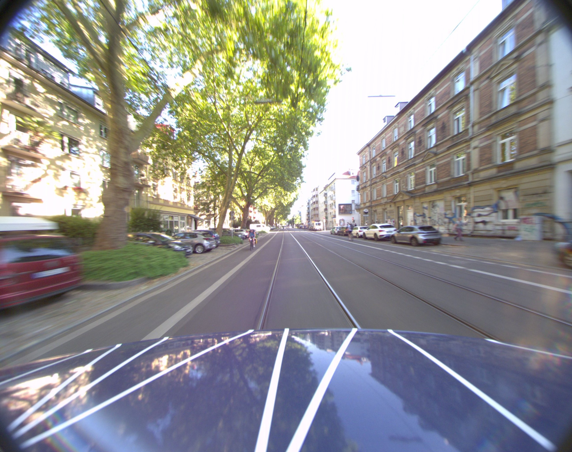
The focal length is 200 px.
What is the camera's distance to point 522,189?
1252 centimetres

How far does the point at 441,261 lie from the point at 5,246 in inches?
522

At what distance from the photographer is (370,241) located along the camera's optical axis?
20.1 m

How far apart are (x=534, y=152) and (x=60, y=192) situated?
32.2 metres

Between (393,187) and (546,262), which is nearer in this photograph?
(546,262)

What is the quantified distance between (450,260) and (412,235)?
5155mm

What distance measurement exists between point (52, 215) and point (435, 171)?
33.5 metres

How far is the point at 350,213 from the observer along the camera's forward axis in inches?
2186

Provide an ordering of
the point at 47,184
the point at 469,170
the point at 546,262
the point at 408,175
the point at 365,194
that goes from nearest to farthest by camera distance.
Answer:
1. the point at 546,262
2. the point at 47,184
3. the point at 469,170
4. the point at 408,175
5. the point at 365,194

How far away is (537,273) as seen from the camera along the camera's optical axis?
21.5 ft

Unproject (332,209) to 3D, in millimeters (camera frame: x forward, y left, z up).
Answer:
(61558, -13962, 5735)

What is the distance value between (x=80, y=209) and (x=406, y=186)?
33.1m

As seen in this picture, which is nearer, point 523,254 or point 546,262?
point 546,262

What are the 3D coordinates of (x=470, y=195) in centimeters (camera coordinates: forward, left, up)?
(1626, -1483, 267)

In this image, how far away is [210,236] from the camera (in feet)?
45.9

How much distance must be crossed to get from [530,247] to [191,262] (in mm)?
17816

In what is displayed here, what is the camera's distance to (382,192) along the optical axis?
30494 mm

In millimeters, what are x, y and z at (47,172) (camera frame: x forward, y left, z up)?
(14470, 17253, 3996)

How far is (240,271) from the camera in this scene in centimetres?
788

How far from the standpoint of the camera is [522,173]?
12357 millimetres

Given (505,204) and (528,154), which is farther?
(505,204)

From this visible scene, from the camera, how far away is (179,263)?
27.5 feet

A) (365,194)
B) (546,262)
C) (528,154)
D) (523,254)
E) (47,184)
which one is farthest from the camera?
(365,194)
